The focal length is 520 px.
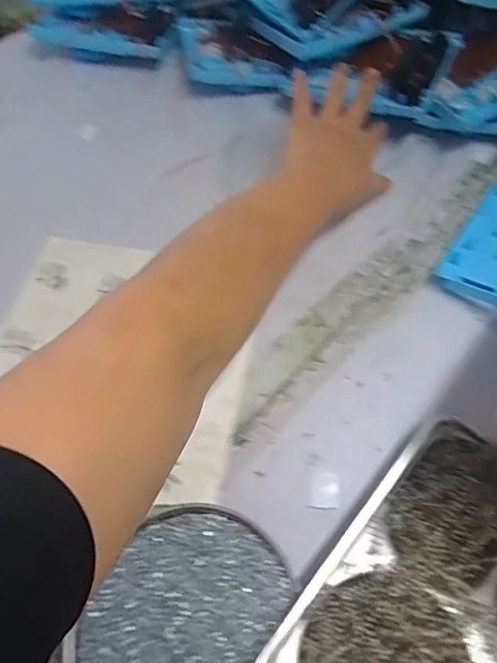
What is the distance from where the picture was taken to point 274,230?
0.326 m

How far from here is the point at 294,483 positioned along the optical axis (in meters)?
0.385

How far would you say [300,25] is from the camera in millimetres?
553

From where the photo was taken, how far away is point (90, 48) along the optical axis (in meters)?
0.626

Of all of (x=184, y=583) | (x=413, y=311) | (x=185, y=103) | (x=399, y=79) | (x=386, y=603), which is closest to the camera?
(x=386, y=603)

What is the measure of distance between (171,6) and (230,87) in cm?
18.9

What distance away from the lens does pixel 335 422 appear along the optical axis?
1.348 feet

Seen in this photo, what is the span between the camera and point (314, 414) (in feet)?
1.359

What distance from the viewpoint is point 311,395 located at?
42.0 centimetres

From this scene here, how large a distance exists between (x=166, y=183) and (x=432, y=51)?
31.9cm

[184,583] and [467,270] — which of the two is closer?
[184,583]

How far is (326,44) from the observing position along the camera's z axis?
547mm

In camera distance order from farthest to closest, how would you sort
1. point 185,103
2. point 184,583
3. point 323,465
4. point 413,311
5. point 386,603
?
point 185,103 > point 413,311 > point 323,465 > point 184,583 > point 386,603

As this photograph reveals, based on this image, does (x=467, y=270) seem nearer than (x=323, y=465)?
No

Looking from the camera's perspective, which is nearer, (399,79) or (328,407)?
(328,407)

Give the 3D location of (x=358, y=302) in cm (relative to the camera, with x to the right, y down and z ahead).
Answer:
(9.9, -2.6, 45.9)

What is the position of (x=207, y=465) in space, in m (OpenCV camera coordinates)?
(-0.030, 0.097, 0.383)

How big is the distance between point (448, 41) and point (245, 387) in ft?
1.456

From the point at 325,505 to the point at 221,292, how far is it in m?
0.185

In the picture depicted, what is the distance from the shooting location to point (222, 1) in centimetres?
65.6

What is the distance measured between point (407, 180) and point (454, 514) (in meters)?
0.339

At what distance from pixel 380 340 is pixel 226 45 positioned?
45.6 cm

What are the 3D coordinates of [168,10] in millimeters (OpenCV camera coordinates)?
(-106, -426, 679)
